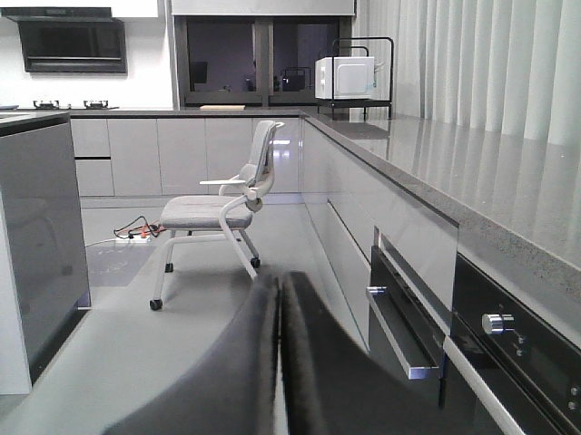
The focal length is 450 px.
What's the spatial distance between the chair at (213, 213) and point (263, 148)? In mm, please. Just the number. 401
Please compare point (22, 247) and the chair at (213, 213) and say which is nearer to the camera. point (22, 247)
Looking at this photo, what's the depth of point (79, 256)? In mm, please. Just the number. 2066
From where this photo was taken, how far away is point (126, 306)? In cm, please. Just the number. 217.3
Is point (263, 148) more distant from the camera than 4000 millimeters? No.
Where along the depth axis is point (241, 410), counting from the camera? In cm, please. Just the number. 6.1
